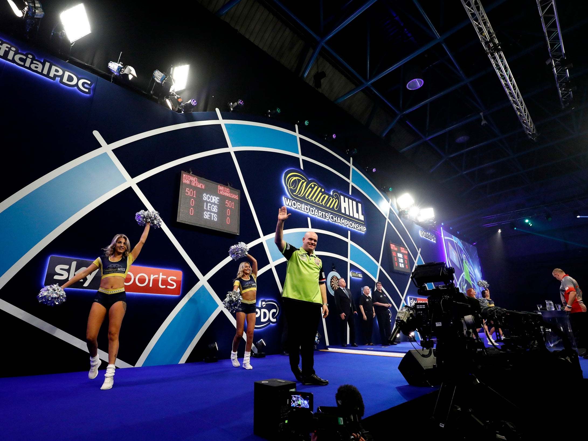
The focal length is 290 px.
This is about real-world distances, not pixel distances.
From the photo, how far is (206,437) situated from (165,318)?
3.52 meters

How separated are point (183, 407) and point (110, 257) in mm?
2036

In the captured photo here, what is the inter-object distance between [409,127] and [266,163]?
21.0 feet

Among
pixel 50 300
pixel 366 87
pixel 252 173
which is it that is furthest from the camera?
pixel 366 87

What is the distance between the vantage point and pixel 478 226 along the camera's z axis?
17.8 m

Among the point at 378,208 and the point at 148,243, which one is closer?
the point at 148,243

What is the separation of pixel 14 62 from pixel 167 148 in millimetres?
2311

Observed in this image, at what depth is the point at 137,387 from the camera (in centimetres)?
308

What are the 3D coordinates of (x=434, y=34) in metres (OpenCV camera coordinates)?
(3.43, -4.54, 7.14)

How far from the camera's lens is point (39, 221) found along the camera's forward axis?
4.07 m

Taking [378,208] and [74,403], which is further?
[378,208]

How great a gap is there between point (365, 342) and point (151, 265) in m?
6.06

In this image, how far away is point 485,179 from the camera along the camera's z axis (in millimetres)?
14250

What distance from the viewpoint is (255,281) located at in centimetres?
488

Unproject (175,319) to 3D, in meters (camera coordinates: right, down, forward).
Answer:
(-2.02, 1.69, 5.00)

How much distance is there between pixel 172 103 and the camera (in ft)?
19.1

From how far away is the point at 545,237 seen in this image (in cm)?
1617

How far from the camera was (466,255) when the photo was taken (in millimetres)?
16109

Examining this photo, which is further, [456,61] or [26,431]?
[456,61]

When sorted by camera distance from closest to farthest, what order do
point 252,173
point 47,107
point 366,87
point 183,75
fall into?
1. point 47,107
2. point 183,75
3. point 252,173
4. point 366,87

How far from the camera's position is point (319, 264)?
3514 millimetres

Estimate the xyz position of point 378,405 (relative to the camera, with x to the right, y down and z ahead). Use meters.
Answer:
(0.69, 1.50, 2.38)

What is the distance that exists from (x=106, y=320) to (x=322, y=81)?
777 centimetres
